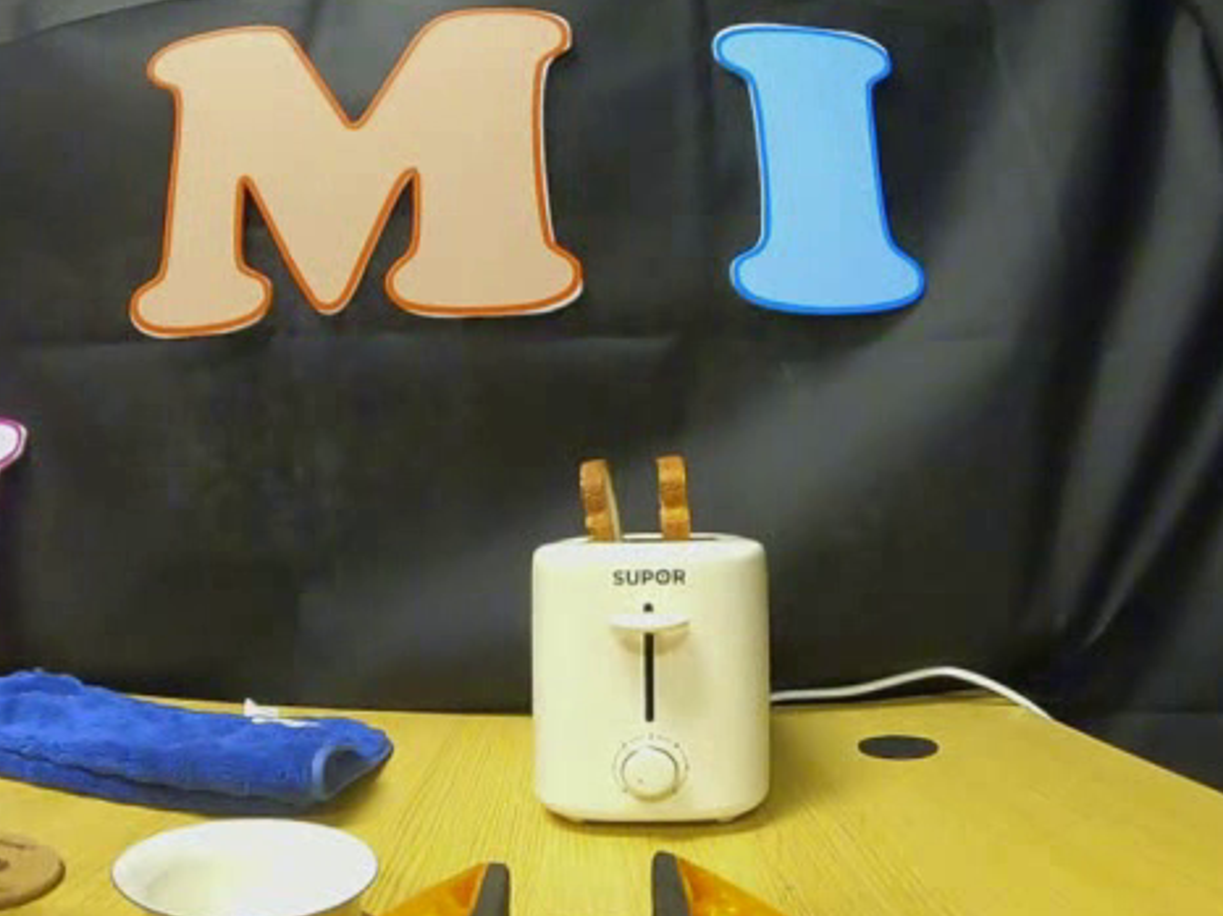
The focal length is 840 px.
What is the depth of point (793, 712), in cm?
69.9
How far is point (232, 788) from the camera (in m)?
0.42
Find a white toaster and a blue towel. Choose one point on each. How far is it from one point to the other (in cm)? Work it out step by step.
White toaster: at (652, 649), depth ≈ 44.8 cm
Blue towel: at (32, 728), depth ≈ 46.4 cm
Offset across the image ≈ 42.1 cm
Depth offset = 46.4 − 44.8 = 1.6 cm
Total distance = √(offset across the image² + depth offset²) = √(42.1² + 1.6²) = 42.1 cm
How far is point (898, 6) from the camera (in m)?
0.69
